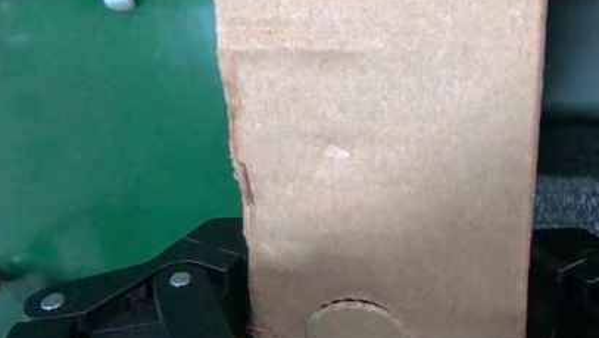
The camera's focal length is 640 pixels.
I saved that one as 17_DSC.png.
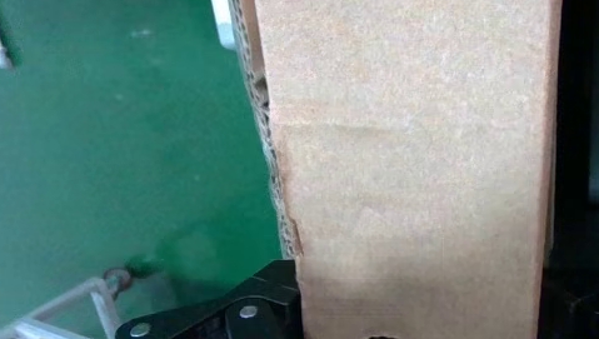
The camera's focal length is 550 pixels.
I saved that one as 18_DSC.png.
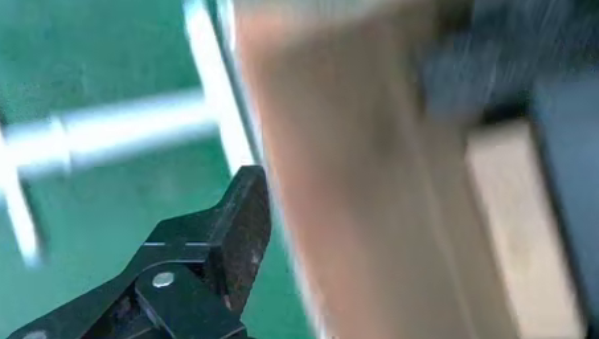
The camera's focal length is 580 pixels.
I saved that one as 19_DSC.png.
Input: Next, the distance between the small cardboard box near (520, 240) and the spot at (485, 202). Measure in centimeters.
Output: 3.9 cm
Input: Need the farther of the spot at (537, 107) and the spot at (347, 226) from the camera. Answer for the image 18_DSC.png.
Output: the spot at (347, 226)
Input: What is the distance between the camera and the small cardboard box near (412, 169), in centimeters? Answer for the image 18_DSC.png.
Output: 11.4 cm
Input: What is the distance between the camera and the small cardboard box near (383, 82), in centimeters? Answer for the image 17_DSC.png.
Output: 11.3 cm
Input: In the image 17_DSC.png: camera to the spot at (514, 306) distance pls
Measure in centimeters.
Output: 12.1 cm
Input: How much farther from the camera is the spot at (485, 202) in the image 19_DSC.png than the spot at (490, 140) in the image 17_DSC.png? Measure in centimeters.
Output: 30.3 cm
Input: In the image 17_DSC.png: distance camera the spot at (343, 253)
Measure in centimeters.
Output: 12.6 cm
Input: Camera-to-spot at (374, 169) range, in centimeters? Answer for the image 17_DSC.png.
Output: 11.9 cm
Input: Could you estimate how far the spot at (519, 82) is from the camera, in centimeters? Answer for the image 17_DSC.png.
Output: 10.7 cm
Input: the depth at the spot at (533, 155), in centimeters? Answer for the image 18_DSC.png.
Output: 10.4 cm
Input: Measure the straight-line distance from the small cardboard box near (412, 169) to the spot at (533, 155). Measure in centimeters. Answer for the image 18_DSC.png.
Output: 2.5 cm
